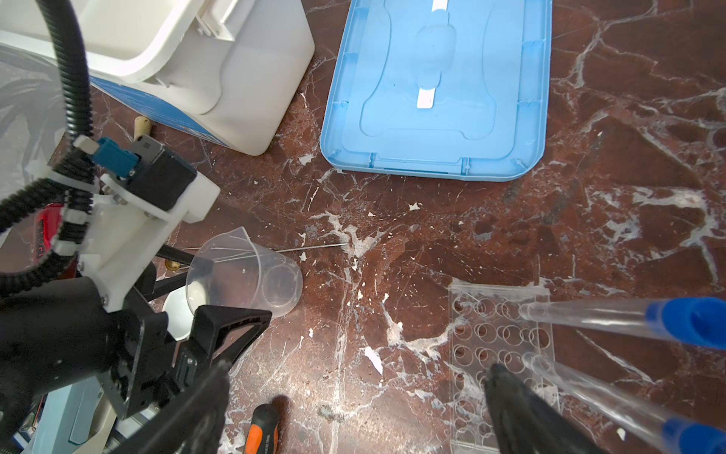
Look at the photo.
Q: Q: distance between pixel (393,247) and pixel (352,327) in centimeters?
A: 9.2 cm
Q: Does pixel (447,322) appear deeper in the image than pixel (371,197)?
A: No
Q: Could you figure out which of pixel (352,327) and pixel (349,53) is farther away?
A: Pixel (349,53)
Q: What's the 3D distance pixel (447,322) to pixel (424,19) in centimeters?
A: 35.9 cm
